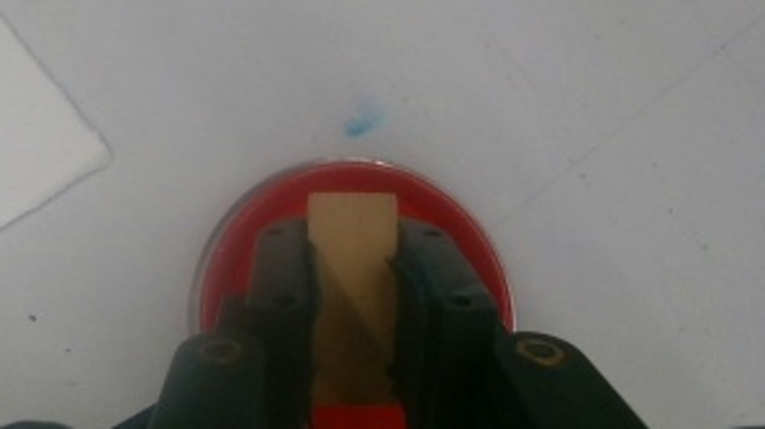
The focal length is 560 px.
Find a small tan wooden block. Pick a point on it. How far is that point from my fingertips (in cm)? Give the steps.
Where the fingertips would meet: at (346, 281), depth ≈ 11.2 cm
Small tan wooden block: at (350, 217), depth ≈ 9.5 cm
Ahead = object depth − fingertip depth = 9.5 − 11.2 = -1.7 cm
Right of the fingertips ≈ -0.1 cm
Down from the fingertips ≈ -1.2 cm
Straight-line distance = √(ahead² + right² + down²) = √((-1.7)² + (-0.1)² + (-1.2)²) = 2.1 cm
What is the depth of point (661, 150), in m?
0.170
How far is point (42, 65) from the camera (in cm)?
15.2
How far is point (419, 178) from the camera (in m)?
0.143
